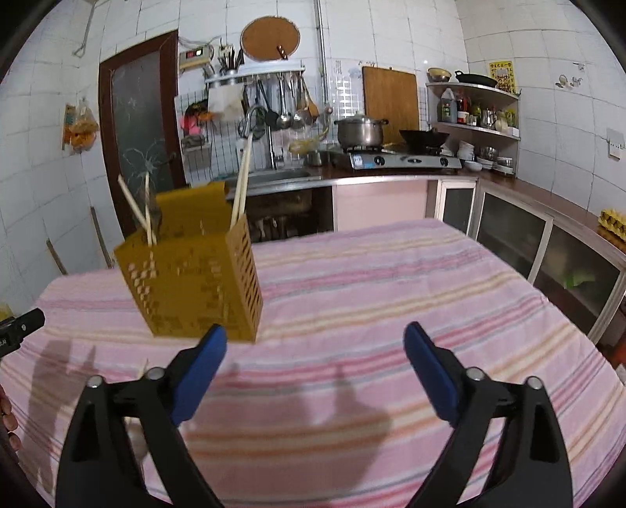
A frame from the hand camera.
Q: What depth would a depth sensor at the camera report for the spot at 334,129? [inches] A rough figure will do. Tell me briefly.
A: The camera is 54 inches from the spot at 334,129.
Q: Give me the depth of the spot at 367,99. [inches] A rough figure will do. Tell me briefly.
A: 52 inches, roughly.
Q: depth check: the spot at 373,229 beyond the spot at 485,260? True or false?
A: true
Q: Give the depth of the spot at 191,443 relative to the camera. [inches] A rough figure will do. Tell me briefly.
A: The depth is 5 inches.
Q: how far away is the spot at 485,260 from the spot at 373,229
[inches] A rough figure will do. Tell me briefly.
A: About 9 inches apart.
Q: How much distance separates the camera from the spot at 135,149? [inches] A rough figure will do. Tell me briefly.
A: That's 46 inches.
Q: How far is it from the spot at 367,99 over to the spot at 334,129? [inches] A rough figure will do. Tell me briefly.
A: That's roughly 13 inches.
